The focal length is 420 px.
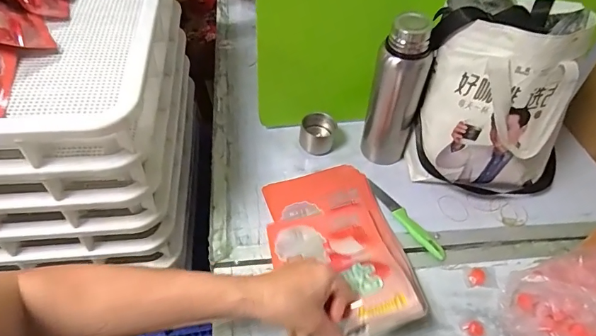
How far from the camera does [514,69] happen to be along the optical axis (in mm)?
539

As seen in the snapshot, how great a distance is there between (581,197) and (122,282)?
0.727m

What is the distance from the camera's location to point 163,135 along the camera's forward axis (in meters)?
0.601

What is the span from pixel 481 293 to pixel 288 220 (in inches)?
11.49

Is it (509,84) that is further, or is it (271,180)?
(271,180)

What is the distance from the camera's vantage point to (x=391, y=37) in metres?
0.574

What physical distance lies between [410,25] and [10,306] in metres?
0.542

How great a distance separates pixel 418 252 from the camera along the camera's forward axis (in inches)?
24.85

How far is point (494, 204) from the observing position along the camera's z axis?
2.282ft

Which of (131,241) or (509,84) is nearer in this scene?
(509,84)

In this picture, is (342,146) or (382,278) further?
(342,146)

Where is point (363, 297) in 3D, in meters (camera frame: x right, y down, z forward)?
(0.077, 0.152, 0.496)

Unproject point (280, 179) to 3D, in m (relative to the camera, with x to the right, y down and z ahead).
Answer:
(-0.029, 0.020, 0.705)

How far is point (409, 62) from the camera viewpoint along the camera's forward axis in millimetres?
573

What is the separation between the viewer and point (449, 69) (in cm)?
59.1

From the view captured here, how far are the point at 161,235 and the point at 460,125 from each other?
0.467m

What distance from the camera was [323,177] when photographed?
0.707 meters

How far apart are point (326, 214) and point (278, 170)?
0.125 metres

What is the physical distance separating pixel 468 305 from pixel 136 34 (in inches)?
22.54

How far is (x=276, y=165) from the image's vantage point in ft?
2.384

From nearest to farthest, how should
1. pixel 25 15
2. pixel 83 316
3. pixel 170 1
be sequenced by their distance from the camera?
pixel 83 316 → pixel 25 15 → pixel 170 1

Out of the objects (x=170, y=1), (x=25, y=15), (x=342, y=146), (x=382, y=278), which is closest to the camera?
(x=382, y=278)

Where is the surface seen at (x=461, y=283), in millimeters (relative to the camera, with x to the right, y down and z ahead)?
(234, 165, 599)
